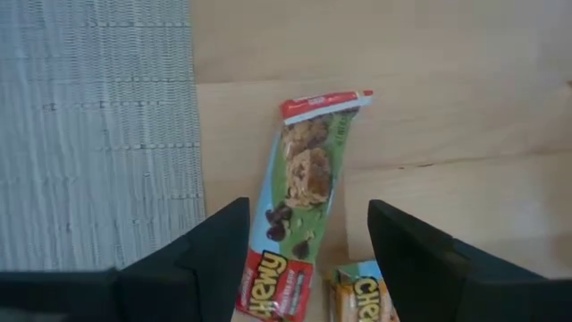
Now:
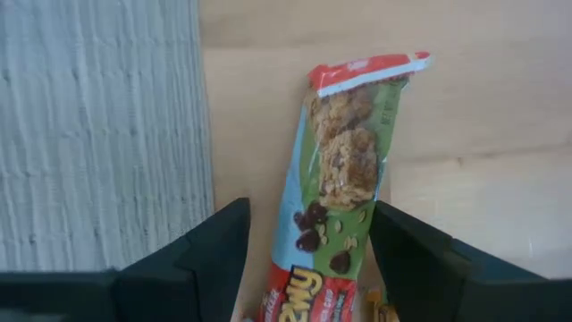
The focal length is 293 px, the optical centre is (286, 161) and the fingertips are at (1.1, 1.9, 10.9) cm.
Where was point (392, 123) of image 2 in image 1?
[344, 144]
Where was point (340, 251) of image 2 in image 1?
[300, 241]
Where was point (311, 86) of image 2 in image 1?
[281, 115]
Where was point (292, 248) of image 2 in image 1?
[264, 237]
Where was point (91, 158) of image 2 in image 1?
[111, 167]
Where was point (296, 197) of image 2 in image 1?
[268, 198]
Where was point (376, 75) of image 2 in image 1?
[330, 109]
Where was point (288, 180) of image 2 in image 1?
[264, 184]
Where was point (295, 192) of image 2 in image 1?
[268, 194]
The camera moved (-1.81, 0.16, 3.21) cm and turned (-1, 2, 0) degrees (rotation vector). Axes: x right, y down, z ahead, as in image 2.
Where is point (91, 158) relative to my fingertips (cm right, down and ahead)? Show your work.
Match in image 1: (111, 167)
Lens distortion: small
With the camera's turn undone = (111, 167) rotated by (1, -2, 0) degrees = (97, 162)
Parallax in x = 97 − 91 = 6 px, too small to triangulate
Depth by eye ≈ 10.6 cm
Right of the camera = (x − centre x) × depth / focal length = (91 − 286) × 10.6 / 293 = -7.1 cm
Down from the camera = (y − centre y) × depth / focal length = (158 − 161) × 10.6 / 293 = -0.1 cm
Offset = (right, down, depth) − fingertips = (-7.1, -0.1, 10.6) − (1.1, 1.9, 10.9) = (-8.2, -2.0, -0.3) cm
Between the fingers? no
